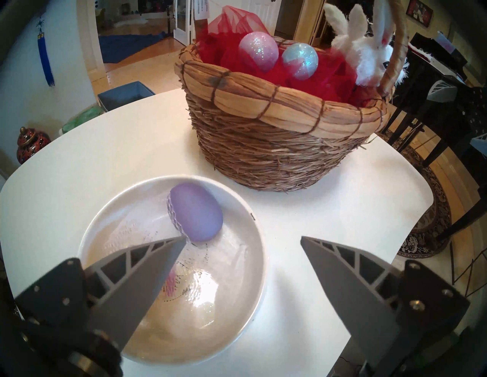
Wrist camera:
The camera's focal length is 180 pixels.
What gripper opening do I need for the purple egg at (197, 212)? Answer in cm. 5.3 cm
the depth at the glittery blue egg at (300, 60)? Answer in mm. 174 mm
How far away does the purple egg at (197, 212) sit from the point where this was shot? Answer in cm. 14.5 cm
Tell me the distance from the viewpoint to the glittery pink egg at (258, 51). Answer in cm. 15.8 cm
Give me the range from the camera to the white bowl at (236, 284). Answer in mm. 145 mm
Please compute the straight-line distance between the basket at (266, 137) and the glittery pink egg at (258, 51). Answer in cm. 8.5 cm
